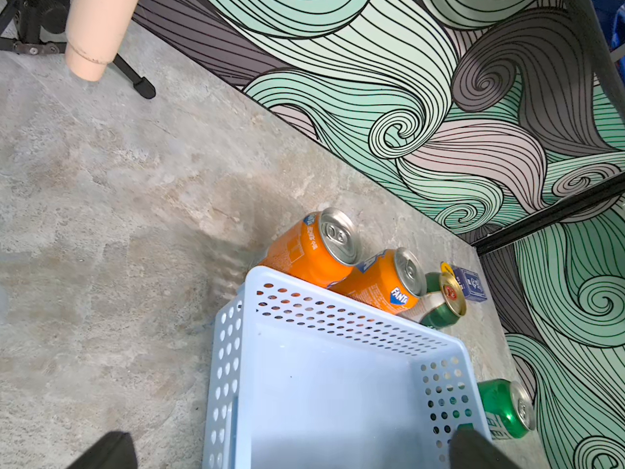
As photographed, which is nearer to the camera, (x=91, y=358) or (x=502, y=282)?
(x=91, y=358)

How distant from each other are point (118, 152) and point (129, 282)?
126 mm

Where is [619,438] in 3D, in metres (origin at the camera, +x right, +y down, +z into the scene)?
(0.594, 0.372, 0.651)

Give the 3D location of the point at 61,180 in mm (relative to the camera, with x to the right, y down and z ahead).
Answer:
(-209, -42, 263)

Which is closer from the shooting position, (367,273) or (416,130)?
(367,273)

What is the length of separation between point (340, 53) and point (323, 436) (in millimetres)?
479

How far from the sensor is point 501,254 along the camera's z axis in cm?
91.1

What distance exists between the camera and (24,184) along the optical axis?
0.796 feet

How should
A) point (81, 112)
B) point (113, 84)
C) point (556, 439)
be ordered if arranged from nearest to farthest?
1. point (81, 112)
2. point (113, 84)
3. point (556, 439)

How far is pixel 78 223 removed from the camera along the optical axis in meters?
0.256

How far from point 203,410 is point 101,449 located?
20.4 centimetres

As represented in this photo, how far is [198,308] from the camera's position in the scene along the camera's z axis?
29.5 cm

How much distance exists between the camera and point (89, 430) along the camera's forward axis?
0.664 ft

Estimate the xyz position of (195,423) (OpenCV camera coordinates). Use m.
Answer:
(-0.094, 0.142, 0.248)

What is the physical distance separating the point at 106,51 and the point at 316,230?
194 mm

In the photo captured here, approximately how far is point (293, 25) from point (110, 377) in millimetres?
457

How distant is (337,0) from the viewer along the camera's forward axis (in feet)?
1.500

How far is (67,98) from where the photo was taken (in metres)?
0.299

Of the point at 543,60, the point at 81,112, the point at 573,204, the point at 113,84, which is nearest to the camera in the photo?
the point at 81,112

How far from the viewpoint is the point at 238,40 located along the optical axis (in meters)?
0.476

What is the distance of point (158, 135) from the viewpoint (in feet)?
1.158

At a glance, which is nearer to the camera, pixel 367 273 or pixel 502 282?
pixel 367 273

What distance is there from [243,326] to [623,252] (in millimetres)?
878
